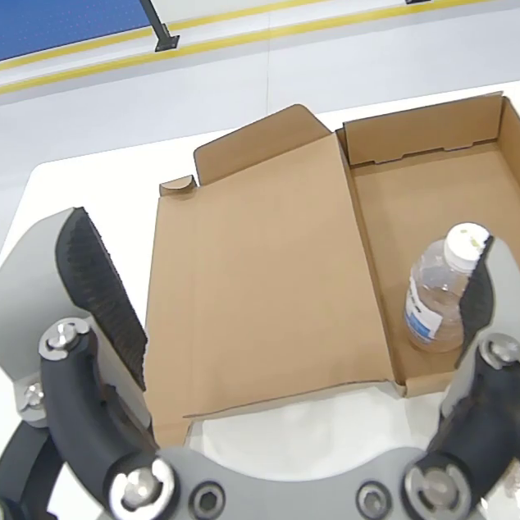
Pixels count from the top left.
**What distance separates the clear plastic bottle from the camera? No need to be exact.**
297mm

